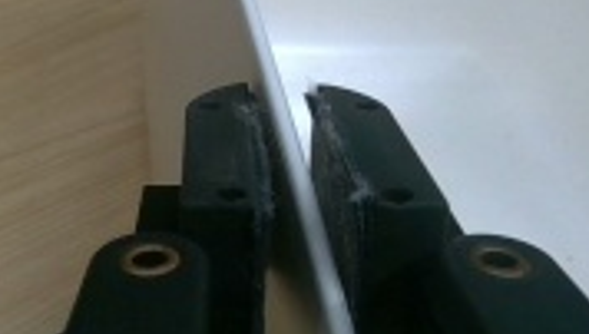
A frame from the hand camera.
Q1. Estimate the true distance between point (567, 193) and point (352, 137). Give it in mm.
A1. 225 mm

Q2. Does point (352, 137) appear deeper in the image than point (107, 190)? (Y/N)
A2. N

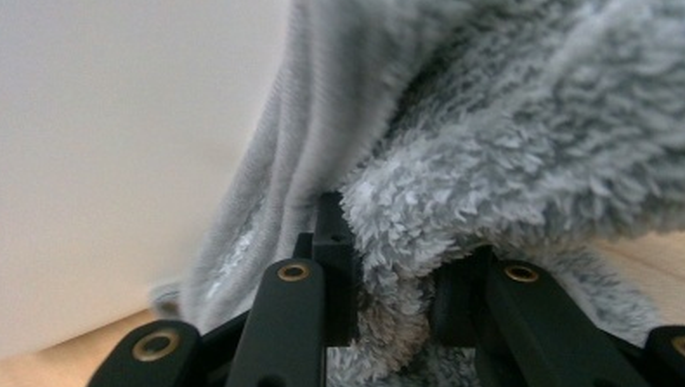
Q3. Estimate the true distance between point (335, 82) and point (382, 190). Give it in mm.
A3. 23 mm

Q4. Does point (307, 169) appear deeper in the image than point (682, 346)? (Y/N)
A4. Y

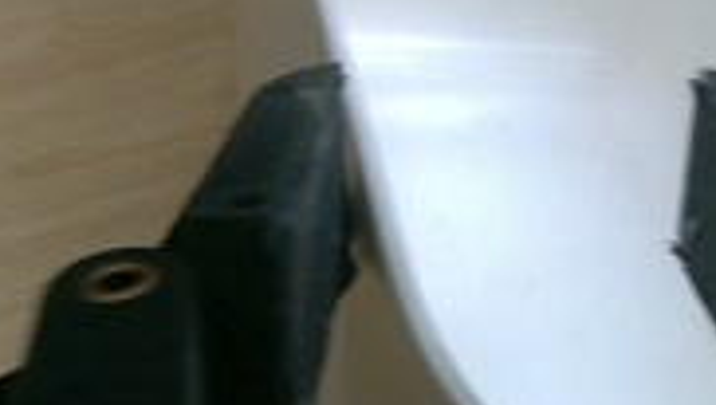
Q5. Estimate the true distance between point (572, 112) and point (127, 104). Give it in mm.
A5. 162 mm

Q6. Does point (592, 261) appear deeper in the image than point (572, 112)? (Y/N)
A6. N

